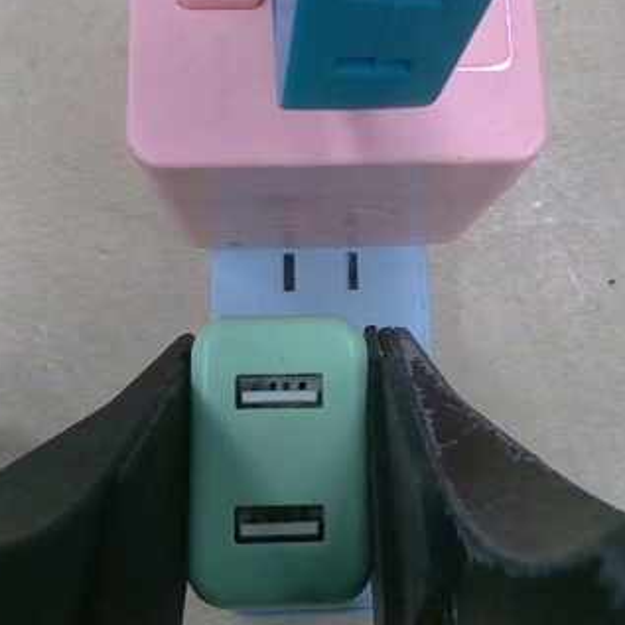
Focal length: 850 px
| closer: the pink block at pixel (332, 131) or the pale power strip at pixel (391, 284) | the pink block |
| length estimate for the green USB charger at pixel (278, 484) | 0.039 metres |
| estimated width of the green USB charger at pixel (278, 484) | 0.024 metres |
| measured depth of the green USB charger at pixel (278, 484) | 0.117 metres |
